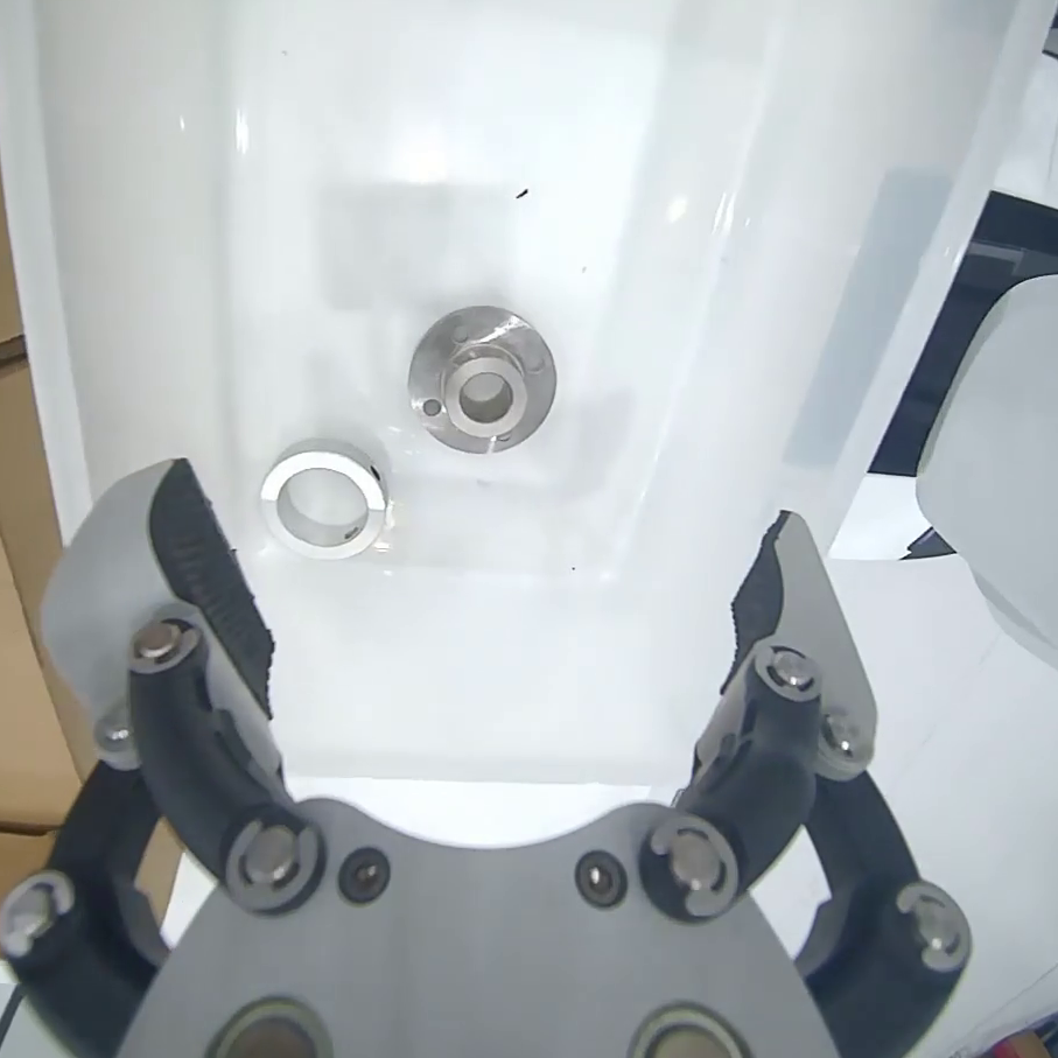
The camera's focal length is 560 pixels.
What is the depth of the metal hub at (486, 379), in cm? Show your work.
Physical size ≈ 5.5 cm
Endpoints: (408, 379), (555, 379)
Size in the image = 555 - 408 = 147 px
Distance from the camera = focal length · physical size / size in the image = 560 · 5.5 / 147 = 21.0 cm
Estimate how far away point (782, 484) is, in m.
0.25
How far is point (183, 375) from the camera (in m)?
0.21
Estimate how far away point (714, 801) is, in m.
0.07
